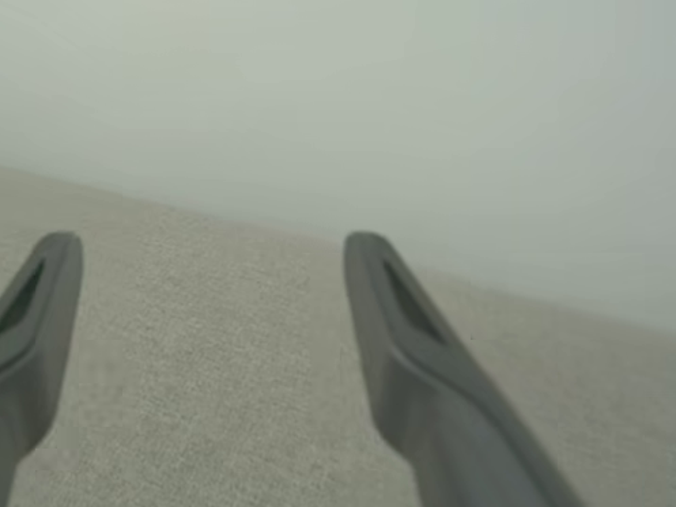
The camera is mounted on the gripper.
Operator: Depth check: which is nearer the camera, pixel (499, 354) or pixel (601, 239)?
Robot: pixel (499, 354)
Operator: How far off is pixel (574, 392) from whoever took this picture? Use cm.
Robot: about 37.4 cm
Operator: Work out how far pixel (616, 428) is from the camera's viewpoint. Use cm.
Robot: about 35.3 cm
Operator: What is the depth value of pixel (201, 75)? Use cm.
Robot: about 60.1 cm
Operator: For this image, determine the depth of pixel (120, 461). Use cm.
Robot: about 27.8 cm
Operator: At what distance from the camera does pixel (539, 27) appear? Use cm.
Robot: about 52.2 cm
